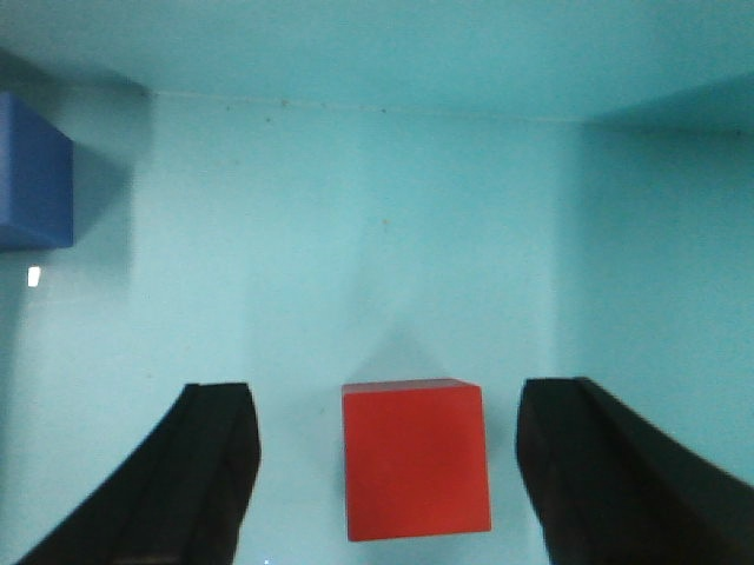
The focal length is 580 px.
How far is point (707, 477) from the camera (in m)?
0.077
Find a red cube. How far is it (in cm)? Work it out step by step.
Pixel: (415, 432)
Edges: (346, 463), (484, 453)
Span in pixels = √((484 − 346)² + (463 − 453)²) = 138 px
Actual span ≈ 3.5 cm
Depth = focal length × actual span ÷ span in pixels = 580 × 3.5 ÷ 138 = 14.7 cm
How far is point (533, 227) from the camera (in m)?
0.196
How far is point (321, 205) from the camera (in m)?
0.192
